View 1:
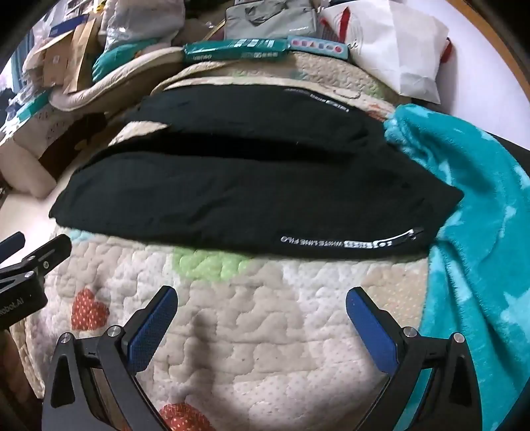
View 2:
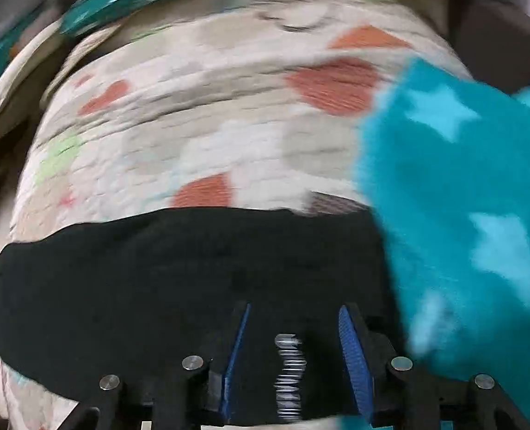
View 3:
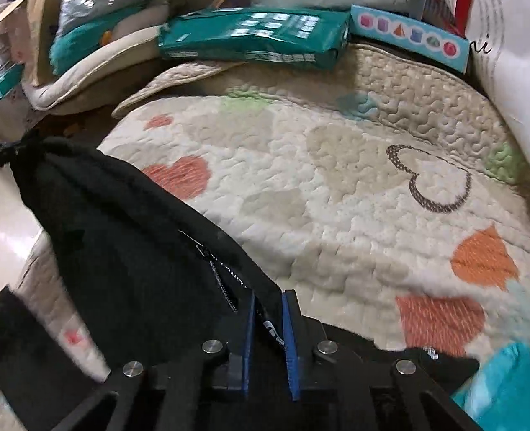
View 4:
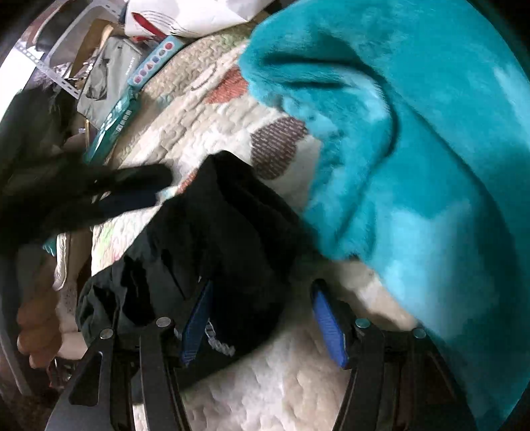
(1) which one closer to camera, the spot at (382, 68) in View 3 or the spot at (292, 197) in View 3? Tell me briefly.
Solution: The spot at (292, 197) in View 3 is in front.
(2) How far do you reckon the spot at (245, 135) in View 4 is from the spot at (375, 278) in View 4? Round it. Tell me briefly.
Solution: Straight line: 16 centimeters.
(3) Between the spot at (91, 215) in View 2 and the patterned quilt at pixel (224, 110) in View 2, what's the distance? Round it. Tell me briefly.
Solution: I'd say 19 centimeters.
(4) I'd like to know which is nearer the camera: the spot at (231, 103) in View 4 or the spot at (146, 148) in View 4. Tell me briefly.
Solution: The spot at (231, 103) in View 4, by the look of it.
